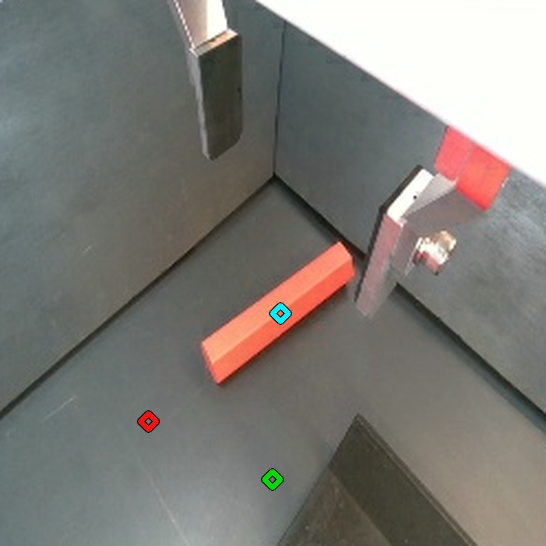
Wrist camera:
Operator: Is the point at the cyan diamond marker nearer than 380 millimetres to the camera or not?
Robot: Yes
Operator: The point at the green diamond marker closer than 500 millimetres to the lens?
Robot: Yes
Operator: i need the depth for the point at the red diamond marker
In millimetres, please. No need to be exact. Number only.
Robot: 281
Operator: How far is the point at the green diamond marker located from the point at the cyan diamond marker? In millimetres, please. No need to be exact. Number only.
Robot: 99
